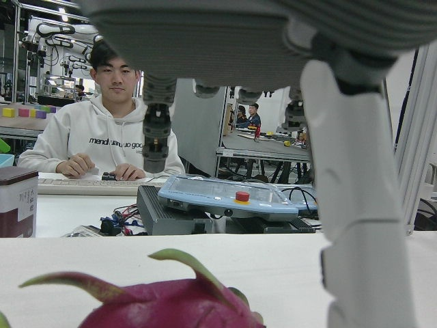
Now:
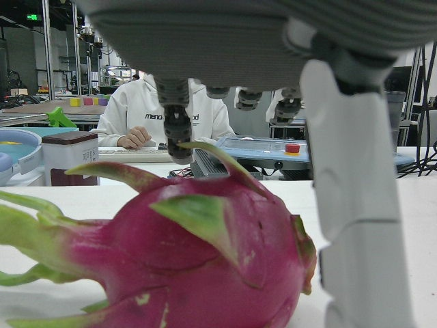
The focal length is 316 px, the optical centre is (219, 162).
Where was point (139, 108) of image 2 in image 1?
[83, 132]
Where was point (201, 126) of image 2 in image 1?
hidden
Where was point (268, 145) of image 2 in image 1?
[217, 188]
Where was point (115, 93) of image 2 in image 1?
[58, 114]
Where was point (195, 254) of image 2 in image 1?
out of view
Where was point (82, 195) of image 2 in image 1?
[17, 252]
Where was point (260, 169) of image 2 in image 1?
[209, 214]
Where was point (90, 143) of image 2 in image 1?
[29, 182]
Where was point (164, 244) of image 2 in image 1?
out of view
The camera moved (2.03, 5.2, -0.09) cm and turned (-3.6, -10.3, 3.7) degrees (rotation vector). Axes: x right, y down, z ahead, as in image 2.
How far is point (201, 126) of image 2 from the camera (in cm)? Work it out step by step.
Same point in image 1: hidden, so can't triangulate
Depth by eye ≈ 140.2 cm
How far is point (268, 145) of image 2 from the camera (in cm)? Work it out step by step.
Same point in image 1: (217, 188)
Lens distortion: small
Without the rotation = (217, 188) rotated by (3.6, 10.3, -3.7) degrees = (275, 167)
Shift in y = 167 - 145 = 22 px
Pixels from centre = 167 - 162 = 5 px
Depth = (focal length × move down - pixels from centre × move ahead) / shift = (316 × 5.2 - 5 × (-0.09)) / 22 = (1643.2 - (-0.45)) / 22 = 1643.65 / 22 = 74.7 cm
